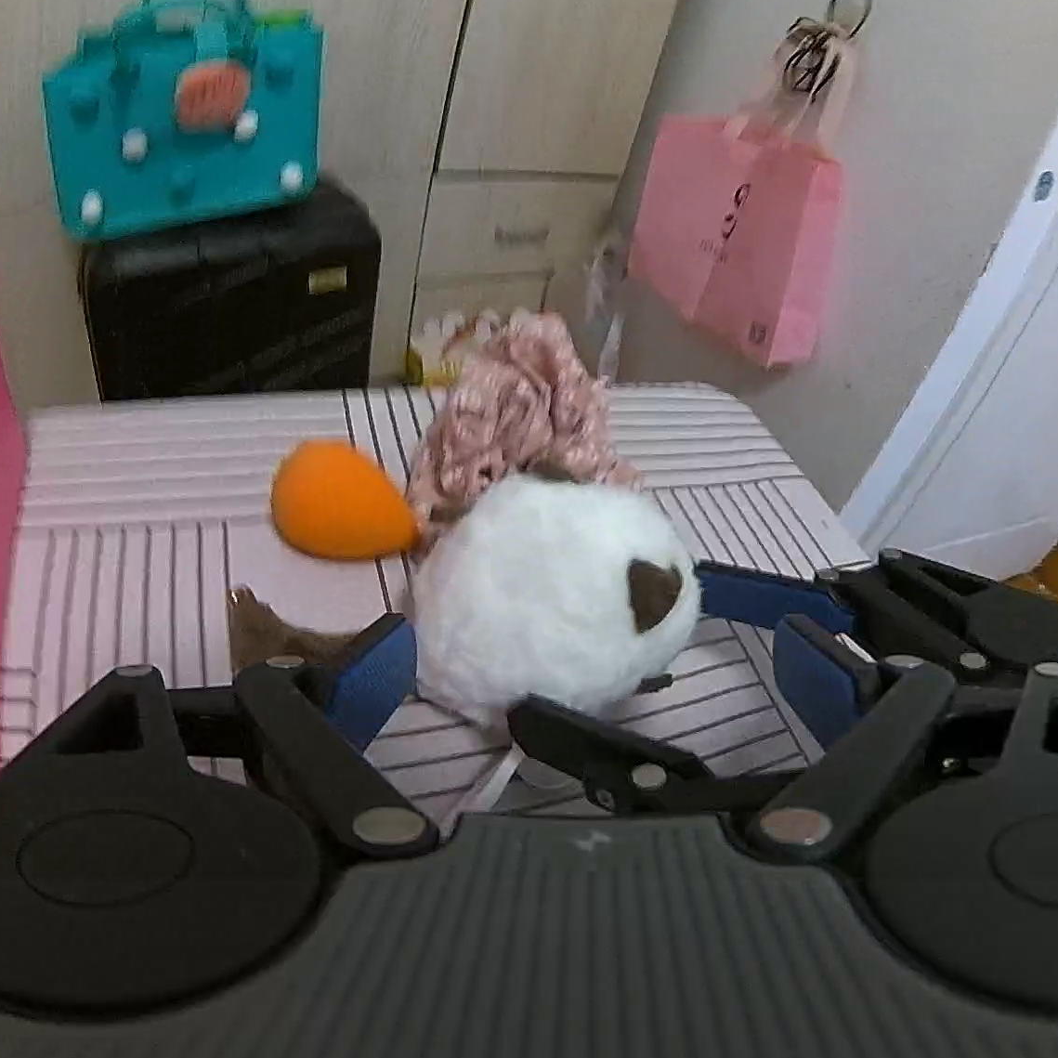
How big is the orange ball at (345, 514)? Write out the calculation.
Physical span ≈ 4.2 cm
Edge pixels: (345, 440), (345, 562)
Span in pixels = 562 - 440 = 122 px
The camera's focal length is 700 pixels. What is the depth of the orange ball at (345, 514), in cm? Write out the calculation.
Distance from the camera = focal length × physical span / span in pixels = 700 × 4.2 / 122 = 24.1 cm
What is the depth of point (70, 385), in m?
0.804
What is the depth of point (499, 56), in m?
0.853
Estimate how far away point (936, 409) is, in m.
0.753
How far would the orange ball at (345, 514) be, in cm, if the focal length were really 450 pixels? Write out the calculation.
Distance from the camera = focal length × physical span / span in pixels = 450 × 4.2 / 122 = 15.5 cm
